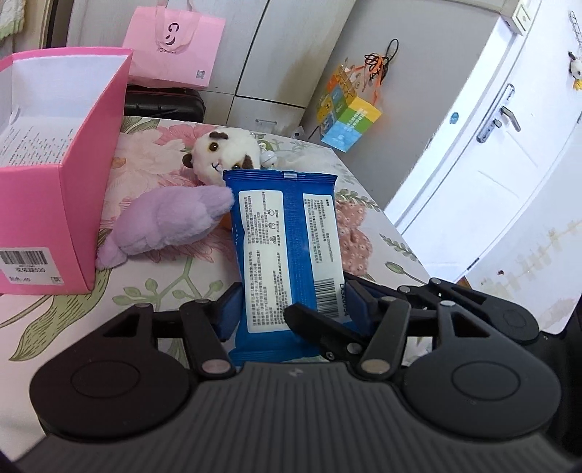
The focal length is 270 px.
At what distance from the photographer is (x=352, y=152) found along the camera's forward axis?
902mm

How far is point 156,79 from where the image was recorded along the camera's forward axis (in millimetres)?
668

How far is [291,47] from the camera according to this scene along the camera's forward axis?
91.7cm

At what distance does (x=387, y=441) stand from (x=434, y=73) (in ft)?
2.69

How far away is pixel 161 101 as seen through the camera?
0.70 metres

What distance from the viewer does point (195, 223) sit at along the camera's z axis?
0.541 feet

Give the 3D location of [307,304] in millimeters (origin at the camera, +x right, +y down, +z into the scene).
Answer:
(8, 46, 150)

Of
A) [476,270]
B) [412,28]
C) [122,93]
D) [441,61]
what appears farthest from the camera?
[476,270]

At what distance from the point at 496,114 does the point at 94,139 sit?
90.9cm

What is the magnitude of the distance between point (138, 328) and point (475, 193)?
1.07 meters

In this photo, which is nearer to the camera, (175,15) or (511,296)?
(175,15)

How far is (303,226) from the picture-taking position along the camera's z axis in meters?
0.17

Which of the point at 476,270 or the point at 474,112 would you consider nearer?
the point at 474,112

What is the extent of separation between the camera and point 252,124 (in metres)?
1.13

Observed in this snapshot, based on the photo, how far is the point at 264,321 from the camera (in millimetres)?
138

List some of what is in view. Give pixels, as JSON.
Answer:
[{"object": "barcode label", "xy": [31, 267]}]

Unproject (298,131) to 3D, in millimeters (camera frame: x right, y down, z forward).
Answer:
(20, -416, 1168)

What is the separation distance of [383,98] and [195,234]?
0.81 meters
